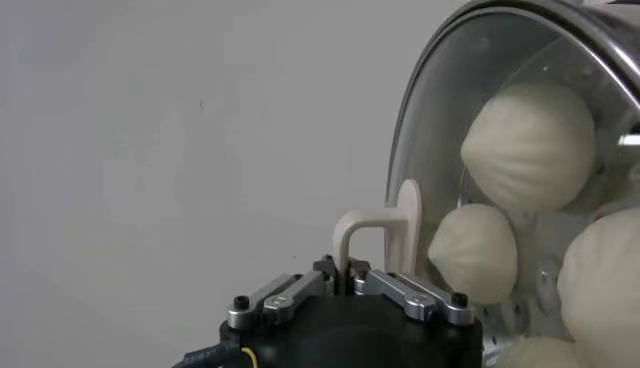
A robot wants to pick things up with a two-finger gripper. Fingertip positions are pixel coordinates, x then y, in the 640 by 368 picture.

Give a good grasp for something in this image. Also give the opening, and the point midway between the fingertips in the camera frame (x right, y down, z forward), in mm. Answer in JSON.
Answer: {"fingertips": [[511, 217], [532, 72]], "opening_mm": 89, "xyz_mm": [124, -25, 202]}

